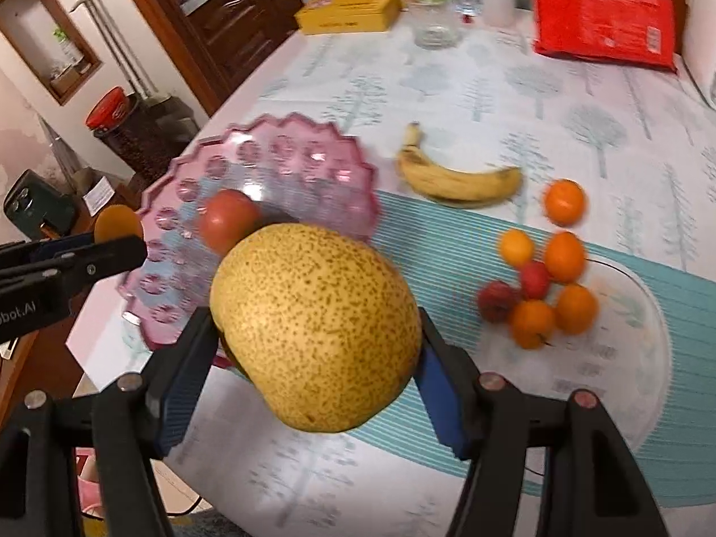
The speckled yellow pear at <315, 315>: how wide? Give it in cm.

4.9 cm

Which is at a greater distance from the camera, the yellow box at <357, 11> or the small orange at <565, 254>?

The yellow box

